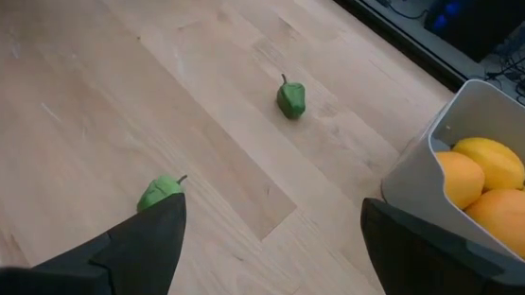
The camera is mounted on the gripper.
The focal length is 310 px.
**In the approach direction, what's the distance between the fingertips and the white basket near (483, 114)? Use centimeters.**
21.2

**Relative to where the hand is now, is the white basket near (483, 114) left or right?**
right

